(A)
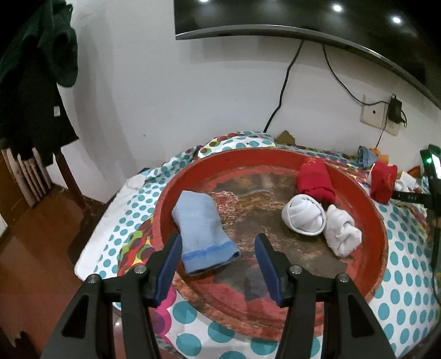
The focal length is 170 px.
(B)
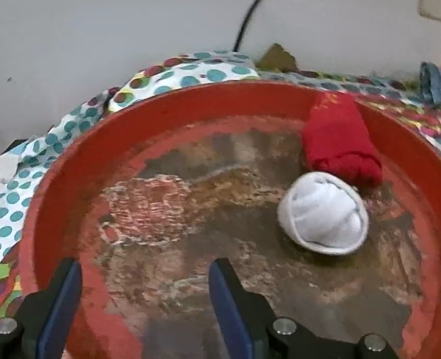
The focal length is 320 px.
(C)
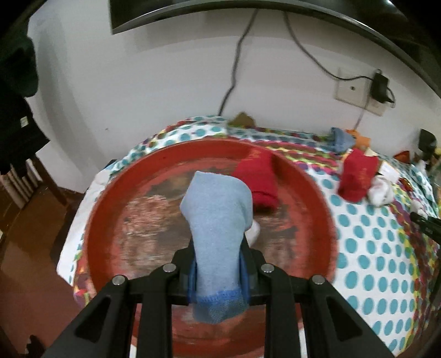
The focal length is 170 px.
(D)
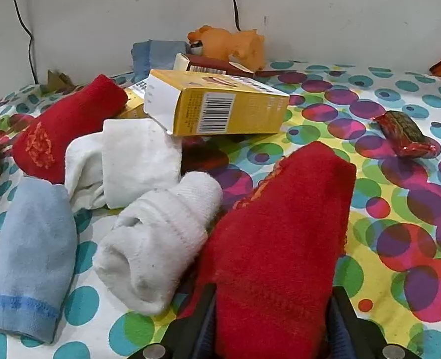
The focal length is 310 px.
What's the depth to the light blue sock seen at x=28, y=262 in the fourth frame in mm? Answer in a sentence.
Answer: Its depth is about 144 mm.
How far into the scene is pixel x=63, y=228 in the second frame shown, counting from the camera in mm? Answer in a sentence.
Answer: It's roughly 205 mm from the lens.
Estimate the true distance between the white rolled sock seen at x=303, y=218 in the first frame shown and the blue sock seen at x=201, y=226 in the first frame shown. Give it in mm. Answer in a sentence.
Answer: It's about 119 mm.
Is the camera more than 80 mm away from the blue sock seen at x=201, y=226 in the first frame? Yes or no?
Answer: Yes.
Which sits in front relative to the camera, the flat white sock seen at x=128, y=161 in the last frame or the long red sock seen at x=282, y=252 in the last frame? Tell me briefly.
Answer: Going with the long red sock.
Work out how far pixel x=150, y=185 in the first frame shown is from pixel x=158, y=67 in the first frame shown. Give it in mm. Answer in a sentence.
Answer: My estimate is 413 mm.
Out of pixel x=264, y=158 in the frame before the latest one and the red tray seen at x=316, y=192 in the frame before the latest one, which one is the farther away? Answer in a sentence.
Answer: It would be pixel x=264, y=158 in the frame before the latest one.
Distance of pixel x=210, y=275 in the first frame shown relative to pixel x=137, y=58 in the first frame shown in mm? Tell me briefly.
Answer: 661 mm or so.
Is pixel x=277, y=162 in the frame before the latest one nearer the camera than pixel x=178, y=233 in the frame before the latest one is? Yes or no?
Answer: No.
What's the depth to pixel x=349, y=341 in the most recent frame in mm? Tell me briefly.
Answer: Roughly 71 mm.
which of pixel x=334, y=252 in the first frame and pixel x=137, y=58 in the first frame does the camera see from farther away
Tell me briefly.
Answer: Looks like pixel x=137, y=58 in the first frame.
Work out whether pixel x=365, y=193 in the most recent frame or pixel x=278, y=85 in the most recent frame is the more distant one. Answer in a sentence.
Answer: It's pixel x=278, y=85 in the most recent frame.
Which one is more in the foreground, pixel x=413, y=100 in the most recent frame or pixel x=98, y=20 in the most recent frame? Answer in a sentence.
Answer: Pretty sure it's pixel x=413, y=100 in the most recent frame.
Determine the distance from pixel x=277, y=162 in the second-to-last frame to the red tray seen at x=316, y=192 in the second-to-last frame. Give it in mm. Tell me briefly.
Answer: approx 86 mm
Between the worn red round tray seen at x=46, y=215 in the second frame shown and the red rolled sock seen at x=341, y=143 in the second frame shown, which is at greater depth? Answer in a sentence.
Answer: It would be the red rolled sock.
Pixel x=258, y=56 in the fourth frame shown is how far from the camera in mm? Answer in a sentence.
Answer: It's about 295 mm away.
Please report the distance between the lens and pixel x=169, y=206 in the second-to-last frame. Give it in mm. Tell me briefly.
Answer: Roughly 246 mm.
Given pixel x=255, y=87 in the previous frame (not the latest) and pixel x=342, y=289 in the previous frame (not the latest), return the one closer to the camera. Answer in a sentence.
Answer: Pixel x=342, y=289 in the previous frame (not the latest) is nearer.
